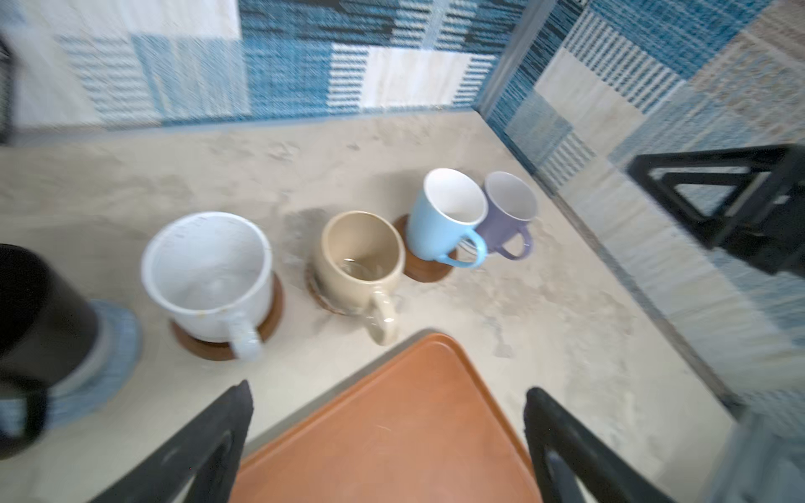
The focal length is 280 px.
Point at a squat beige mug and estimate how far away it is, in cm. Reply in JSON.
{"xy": [359, 254], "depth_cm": 35.8}
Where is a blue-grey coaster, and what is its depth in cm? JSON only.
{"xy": [68, 407], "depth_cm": 23.3}
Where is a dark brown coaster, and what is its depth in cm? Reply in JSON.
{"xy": [216, 351], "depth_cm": 27.9}
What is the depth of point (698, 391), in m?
0.44
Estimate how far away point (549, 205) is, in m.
0.59
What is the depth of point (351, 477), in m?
0.26
